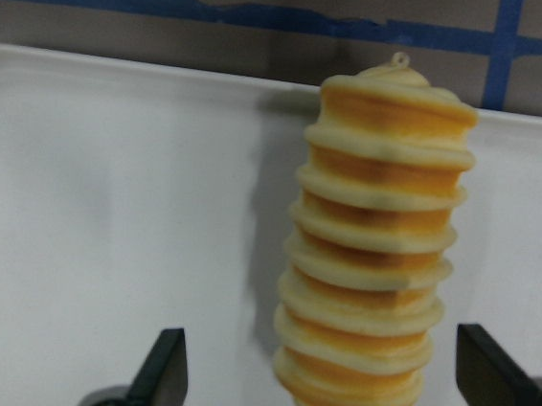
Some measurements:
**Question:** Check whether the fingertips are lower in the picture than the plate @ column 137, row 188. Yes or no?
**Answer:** Yes.

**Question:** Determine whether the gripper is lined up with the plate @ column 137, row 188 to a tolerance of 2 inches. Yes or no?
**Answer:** No.

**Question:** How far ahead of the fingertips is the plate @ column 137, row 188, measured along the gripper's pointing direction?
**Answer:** 1.9 inches.

